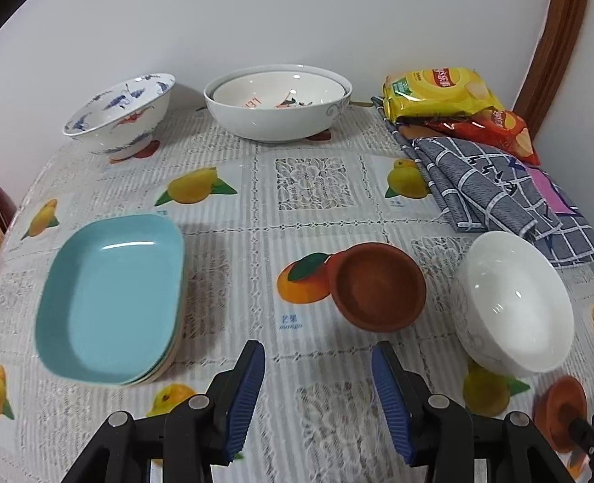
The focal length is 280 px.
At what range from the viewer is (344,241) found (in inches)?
9.99

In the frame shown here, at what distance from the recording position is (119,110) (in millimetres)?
373

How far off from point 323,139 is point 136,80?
331 mm

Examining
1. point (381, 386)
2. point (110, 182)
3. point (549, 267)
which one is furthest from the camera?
point (110, 182)

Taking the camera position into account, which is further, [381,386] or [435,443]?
[381,386]

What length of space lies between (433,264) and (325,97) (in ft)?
0.934

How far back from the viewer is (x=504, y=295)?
0.209 m

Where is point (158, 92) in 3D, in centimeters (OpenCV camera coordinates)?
(-22.2, -24.3, 36.9)

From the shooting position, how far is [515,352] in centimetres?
18.3

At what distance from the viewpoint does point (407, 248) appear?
0.823 ft

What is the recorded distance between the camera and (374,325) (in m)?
0.177

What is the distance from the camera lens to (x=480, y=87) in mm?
313

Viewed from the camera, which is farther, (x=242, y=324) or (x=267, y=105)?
(x=267, y=105)

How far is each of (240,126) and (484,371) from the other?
1.144 feet

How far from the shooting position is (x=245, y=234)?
0.255 m

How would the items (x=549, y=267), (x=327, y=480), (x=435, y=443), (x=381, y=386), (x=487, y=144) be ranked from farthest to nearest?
(x=487, y=144) > (x=549, y=267) > (x=327, y=480) > (x=381, y=386) > (x=435, y=443)

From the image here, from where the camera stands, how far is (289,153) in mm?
322

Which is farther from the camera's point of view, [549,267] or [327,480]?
[549,267]

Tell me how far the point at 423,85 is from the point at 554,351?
387 millimetres

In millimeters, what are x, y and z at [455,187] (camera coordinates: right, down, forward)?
(165, -62, 263)

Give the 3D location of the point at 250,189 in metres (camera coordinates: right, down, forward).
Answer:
(-0.049, -0.054, 0.291)

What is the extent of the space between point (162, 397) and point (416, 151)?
36.9 centimetres

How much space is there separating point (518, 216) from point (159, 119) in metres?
0.436
